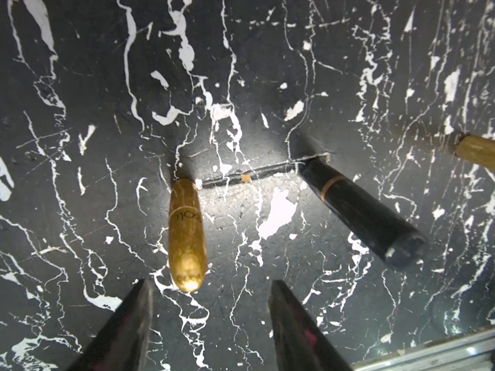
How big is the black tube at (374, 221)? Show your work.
True span ~ 7.9 cm
Endpoints: (309, 160), (416, 260)
Apparent span = sqrt((416 - 309)**2 + (260 - 160)**2) = 146 px
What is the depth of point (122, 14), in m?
0.12
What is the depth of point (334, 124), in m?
0.16
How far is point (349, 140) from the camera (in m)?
0.17
